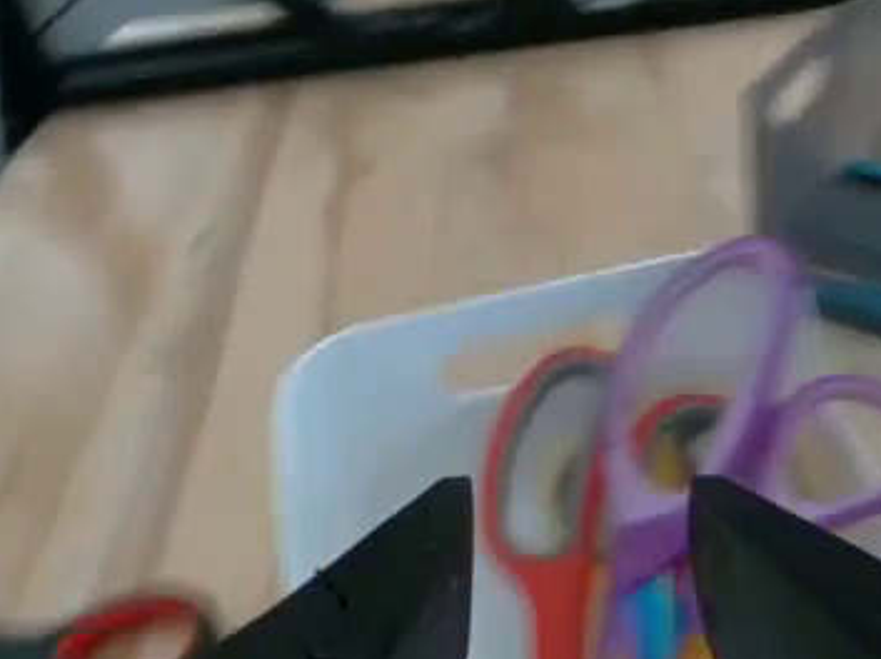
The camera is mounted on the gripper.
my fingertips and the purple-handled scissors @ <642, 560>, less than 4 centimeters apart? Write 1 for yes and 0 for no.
0
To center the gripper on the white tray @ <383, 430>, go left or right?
Left
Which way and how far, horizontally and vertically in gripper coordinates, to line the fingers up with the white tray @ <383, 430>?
Left by 0.043 meters, down by 0.036 meters
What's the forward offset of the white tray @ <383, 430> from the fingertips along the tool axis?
Approx. 0.100 meters
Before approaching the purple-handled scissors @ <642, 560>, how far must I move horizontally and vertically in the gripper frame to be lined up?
Right by 0.019 meters, down by 0.042 meters
